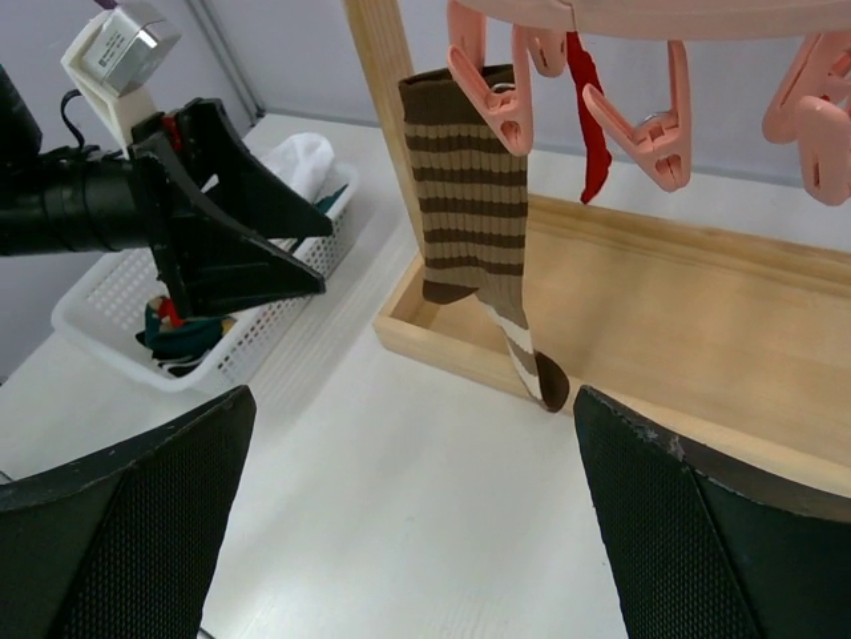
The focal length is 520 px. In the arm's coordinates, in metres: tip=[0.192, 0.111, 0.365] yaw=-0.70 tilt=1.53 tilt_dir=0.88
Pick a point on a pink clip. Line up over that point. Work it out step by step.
Pink clip: at (657, 143)
Spot straight below the gripper: (508, 608)
Gap right in the picture ≈ 0.091 m
Gap up in the picture ≈ 0.092 m
Picture right, in the arm's axes = (cos(yaw), sin(yaw)) = (cos(-0.70), sin(-0.70)) = (0.765, -0.644)
Picture up, in the arm's axes = (-sin(yaw), cos(yaw)) = (0.644, 0.765)
Move = gap right × picture right + gap up × picture up = 0.091 × (0.765, -0.644) + 0.092 × (0.644, 0.765) = (0.129, 0.012) m
New position = tip + move = (0.192, 0.111) + (0.129, 0.012) = (0.321, 0.123) m
Length of the move = √(0.129² + 0.012²) = 0.130 m
Already lined up (within 0.02 m)? 0.130 ≥ 0.02, so no
